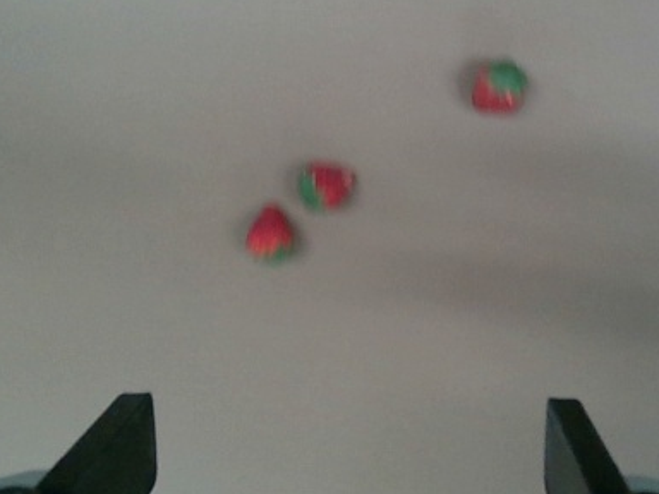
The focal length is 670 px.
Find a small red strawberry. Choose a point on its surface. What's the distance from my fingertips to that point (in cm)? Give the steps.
Where the fingertips would meet: pixel (357, 412), depth ≈ 16.4 cm
Small red strawberry: pixel (325, 184), depth ≈ 42.5 cm
Forward = object depth - fingertip depth = 42.5 - 16.4 = 26.1 cm
Right of the fingertips ≈ -3.7 cm
Down from the fingertips ≈ -5.1 cm
Straight-line distance = sqrt(forward^2 + right^2 + down^2) = sqrt(26.1^2 + (-3.7)^2 + (-5.1)^2) = 26.8 cm
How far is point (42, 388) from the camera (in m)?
0.490
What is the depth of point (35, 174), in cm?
45.0
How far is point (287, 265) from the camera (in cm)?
46.1
